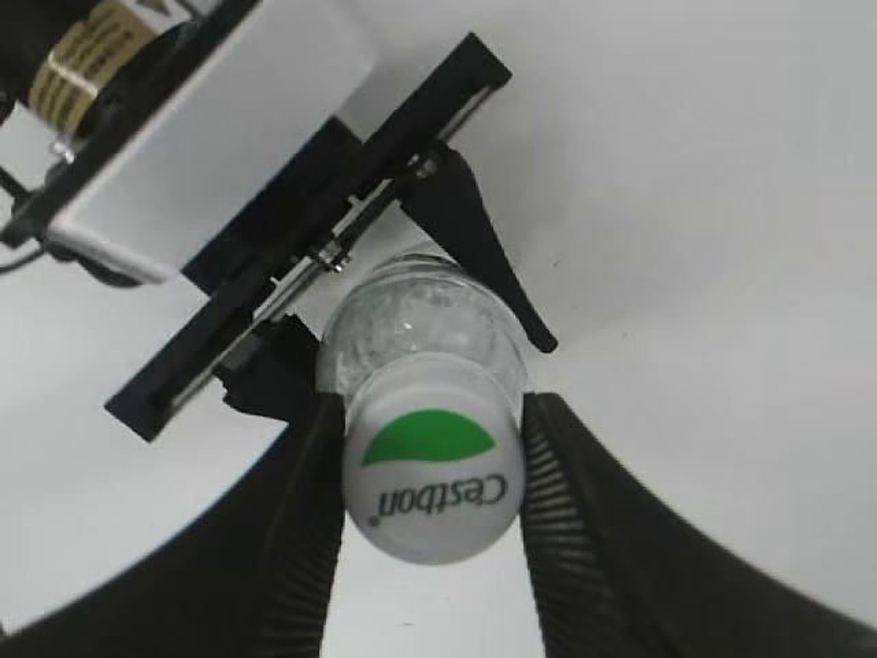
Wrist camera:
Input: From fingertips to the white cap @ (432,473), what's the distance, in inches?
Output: 0.6 inches
